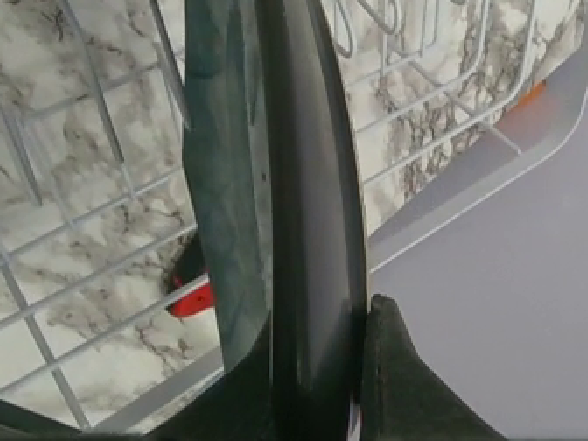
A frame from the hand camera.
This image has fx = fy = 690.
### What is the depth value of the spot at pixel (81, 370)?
About 42.1 centimetres.

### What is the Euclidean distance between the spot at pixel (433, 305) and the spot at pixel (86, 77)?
About 30.3 centimetres.

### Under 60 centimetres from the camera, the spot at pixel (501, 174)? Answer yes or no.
Yes.

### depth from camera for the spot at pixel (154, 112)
About 33.7 centimetres.

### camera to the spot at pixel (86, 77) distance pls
About 30.6 centimetres.

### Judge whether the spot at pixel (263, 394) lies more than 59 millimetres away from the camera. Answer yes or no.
Yes.

